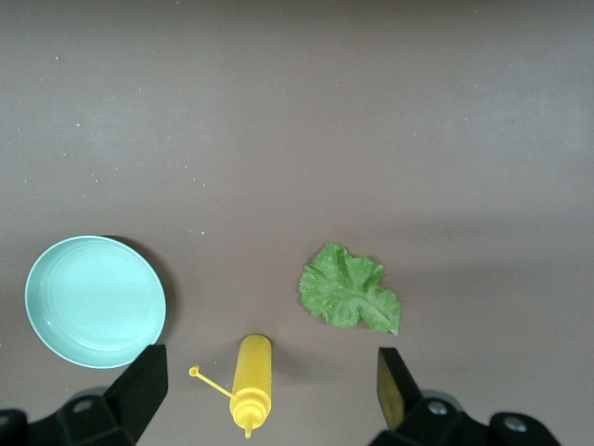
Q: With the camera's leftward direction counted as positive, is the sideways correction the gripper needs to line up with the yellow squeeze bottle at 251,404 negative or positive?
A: Positive.
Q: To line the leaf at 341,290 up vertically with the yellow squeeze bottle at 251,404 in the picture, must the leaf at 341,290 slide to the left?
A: Yes.
